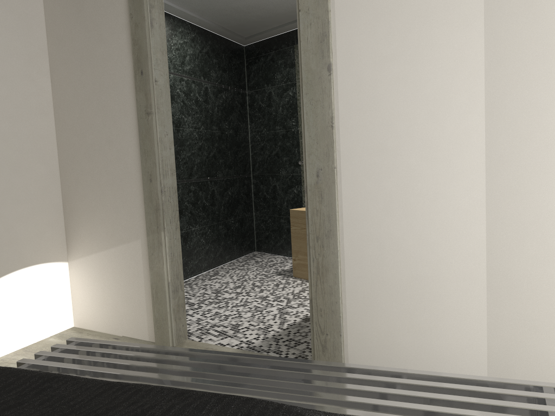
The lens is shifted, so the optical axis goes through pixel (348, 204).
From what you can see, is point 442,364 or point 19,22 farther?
point 19,22

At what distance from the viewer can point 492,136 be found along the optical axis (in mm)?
2288

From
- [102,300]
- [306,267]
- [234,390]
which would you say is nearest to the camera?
[234,390]

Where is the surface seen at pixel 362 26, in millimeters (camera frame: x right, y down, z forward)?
(74, -912, 2421)

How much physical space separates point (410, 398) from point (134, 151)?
2.65 metres

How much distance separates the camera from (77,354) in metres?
1.80

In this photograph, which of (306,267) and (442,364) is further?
(306,267)

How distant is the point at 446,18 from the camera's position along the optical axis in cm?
230

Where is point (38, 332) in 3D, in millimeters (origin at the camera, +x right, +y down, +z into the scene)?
(-2258, 934, 3444)

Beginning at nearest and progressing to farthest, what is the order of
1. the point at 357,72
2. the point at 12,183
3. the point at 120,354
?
the point at 120,354, the point at 357,72, the point at 12,183

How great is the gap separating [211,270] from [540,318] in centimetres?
415

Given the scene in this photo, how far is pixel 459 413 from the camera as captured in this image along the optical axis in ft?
4.13

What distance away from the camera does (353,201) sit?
2.53 meters

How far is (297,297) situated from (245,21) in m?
3.17

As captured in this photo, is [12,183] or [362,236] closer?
[362,236]

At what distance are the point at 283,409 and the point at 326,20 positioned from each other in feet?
6.79

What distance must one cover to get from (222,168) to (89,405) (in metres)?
5.09

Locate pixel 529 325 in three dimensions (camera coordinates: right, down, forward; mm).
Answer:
(878, 588, 2302)

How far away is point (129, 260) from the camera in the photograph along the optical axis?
11.1 feet

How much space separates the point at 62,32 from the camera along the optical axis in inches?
136

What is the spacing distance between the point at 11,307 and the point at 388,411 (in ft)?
10.2

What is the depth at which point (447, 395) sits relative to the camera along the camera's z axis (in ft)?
4.44

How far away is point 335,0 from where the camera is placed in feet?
8.03
